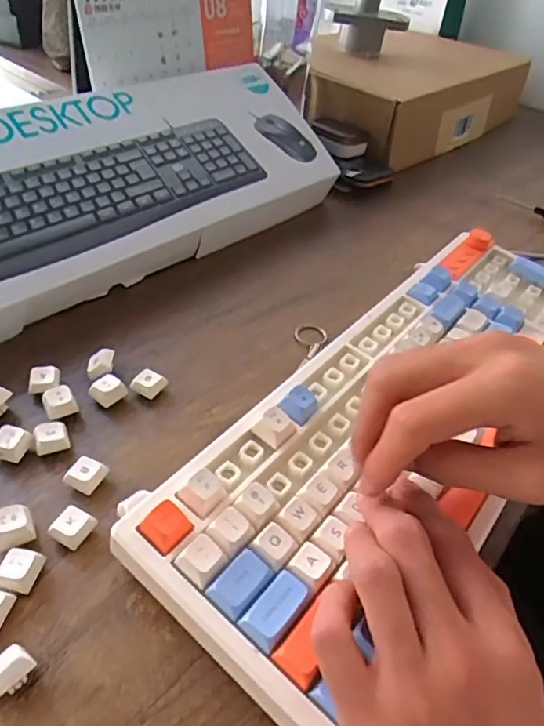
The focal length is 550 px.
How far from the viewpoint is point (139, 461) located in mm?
321

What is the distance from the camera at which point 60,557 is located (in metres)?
0.275

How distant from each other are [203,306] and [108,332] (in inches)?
3.07

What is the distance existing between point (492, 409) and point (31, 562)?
21.7cm

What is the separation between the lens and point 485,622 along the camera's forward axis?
218 mm

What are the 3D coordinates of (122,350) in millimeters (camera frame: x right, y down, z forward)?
(-105, -9, 384)

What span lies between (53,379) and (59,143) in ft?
0.650

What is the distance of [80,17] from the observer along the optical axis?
1.528 feet

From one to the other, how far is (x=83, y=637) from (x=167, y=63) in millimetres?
518

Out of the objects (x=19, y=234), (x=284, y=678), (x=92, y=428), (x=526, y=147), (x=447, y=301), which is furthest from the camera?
(x=526, y=147)

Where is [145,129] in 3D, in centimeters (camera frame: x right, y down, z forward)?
(-10.9, -20.1, 46.1)

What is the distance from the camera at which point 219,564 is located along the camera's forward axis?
24.7cm

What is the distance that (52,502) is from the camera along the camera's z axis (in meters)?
0.293

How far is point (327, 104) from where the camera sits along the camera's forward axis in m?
0.655

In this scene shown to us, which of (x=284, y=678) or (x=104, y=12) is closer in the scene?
(x=284, y=678)

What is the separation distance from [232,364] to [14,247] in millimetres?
170

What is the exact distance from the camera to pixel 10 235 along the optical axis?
0.369 meters

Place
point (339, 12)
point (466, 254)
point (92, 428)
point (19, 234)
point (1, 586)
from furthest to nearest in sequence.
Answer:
1. point (339, 12)
2. point (466, 254)
3. point (19, 234)
4. point (92, 428)
5. point (1, 586)

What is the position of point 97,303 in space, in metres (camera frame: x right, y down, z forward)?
(-0.135, -0.046, 0.421)

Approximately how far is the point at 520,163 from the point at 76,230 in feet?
2.061

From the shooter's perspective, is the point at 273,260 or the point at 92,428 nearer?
the point at 92,428

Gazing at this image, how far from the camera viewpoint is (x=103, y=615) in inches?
10.10

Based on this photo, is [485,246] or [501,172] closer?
[485,246]
